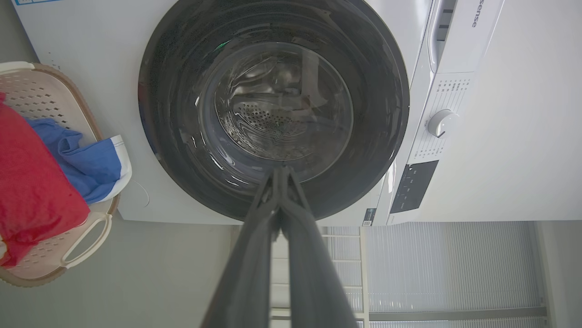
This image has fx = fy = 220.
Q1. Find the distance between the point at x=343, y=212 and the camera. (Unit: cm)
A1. The point at x=343, y=212 lies at roughly 56.7 centimeters from the camera.

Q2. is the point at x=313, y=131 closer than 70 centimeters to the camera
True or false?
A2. True.

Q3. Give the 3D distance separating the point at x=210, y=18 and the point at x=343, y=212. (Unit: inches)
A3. Straight-line distance, the point at x=210, y=18 to the point at x=343, y=212: 19.3 inches.

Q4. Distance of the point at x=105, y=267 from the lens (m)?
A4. The camera is separated from the point at x=105, y=267 by 0.589 meters.

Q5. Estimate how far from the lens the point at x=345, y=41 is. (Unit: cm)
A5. Measured from the camera, the point at x=345, y=41 is 34.7 centimeters away.

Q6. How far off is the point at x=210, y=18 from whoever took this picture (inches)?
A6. In camera coordinates, the point at x=210, y=18 has a depth of 12.9 inches.

